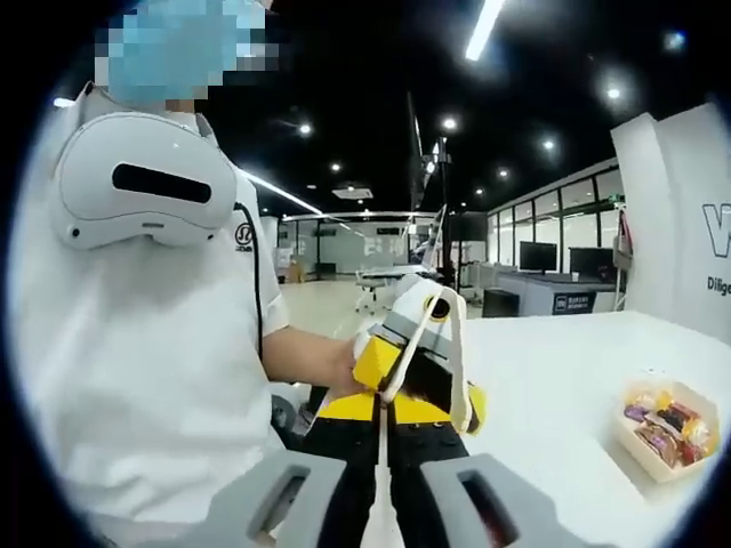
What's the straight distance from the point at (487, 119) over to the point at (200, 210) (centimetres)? Just about 310.9 cm.
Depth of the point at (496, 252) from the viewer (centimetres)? 486.1 cm or so.
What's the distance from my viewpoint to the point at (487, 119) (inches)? About 83.5 in from the camera.
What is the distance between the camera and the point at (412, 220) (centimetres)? It's 426.1 cm away.
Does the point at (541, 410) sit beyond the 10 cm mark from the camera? yes
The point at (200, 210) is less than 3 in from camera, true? no
